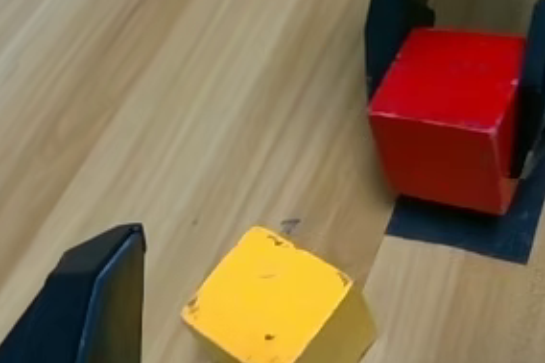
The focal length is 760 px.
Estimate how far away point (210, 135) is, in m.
0.308
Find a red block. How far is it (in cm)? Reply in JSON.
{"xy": [442, 110], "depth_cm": 22.6}
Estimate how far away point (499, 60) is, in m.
0.231
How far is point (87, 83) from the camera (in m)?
0.343
